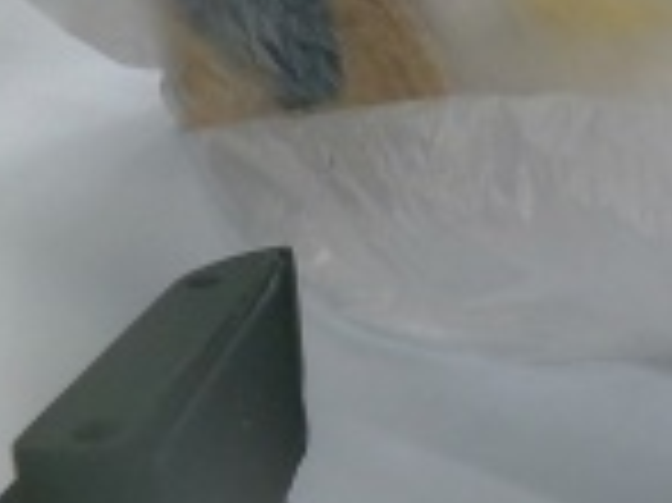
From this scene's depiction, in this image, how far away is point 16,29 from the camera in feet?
1.674

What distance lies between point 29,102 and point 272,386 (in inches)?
14.43

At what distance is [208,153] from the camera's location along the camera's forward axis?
0.364 metres

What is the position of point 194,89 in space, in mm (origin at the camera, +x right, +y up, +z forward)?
(-45, 55, 350)

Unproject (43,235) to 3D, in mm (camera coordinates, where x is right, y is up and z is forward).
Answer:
(-89, 5, 340)

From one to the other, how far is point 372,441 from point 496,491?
34mm

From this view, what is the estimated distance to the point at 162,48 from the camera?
1.127 ft

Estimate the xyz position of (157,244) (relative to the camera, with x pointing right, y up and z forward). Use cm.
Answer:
(-5.2, 0.2, 32.3)

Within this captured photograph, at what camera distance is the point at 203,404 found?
0.256 ft

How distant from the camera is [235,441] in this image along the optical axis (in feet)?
0.277

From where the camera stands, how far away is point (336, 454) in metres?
0.230

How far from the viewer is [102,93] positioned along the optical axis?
0.426 metres

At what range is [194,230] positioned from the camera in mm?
325

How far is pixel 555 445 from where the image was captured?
8.53 inches
